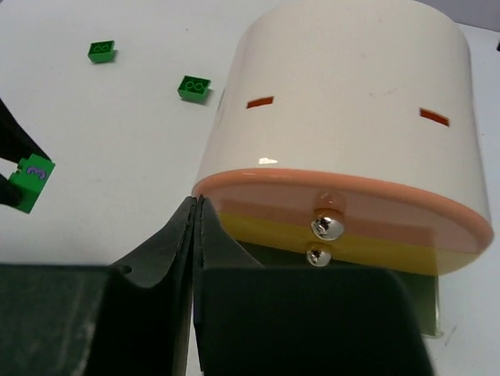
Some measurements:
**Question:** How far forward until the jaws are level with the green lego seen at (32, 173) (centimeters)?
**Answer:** 7.8 cm.

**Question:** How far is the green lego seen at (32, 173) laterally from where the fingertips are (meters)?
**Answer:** 0.129 m left.

